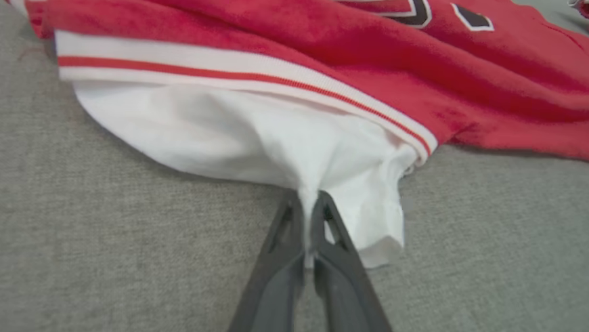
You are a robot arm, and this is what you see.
The difference in camera distance, the spot at pixel (x=554, y=83) minus the spot at pixel (x=548, y=268), is 5 cm.
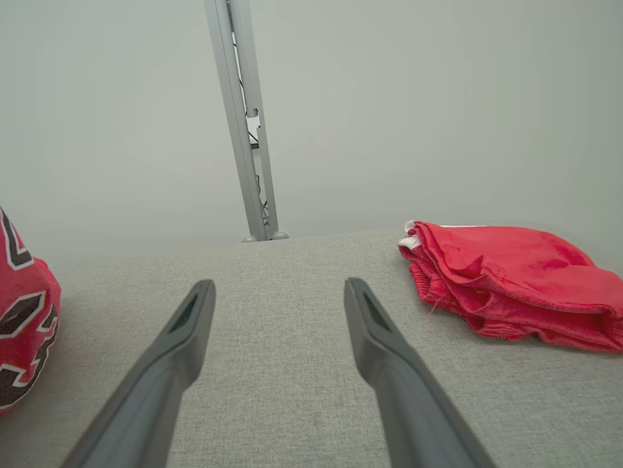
The difference in camera distance, the spot at pixel (x=327, y=39) minus the spot at pixel (x=494, y=231), is 26 cm.
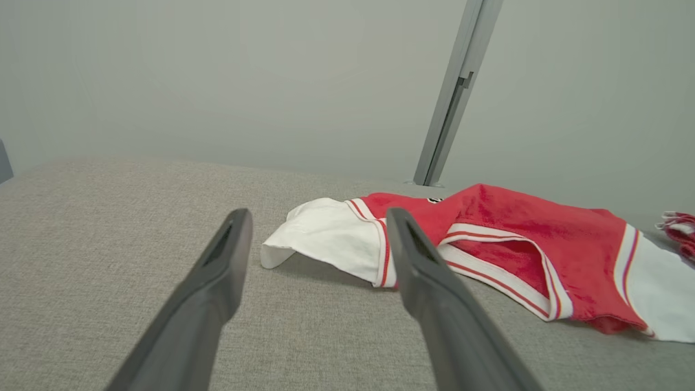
The difference in camera distance, the spot at pixel (x=617, y=174) minus the spot at pixel (x=463, y=78), is 14 cm.
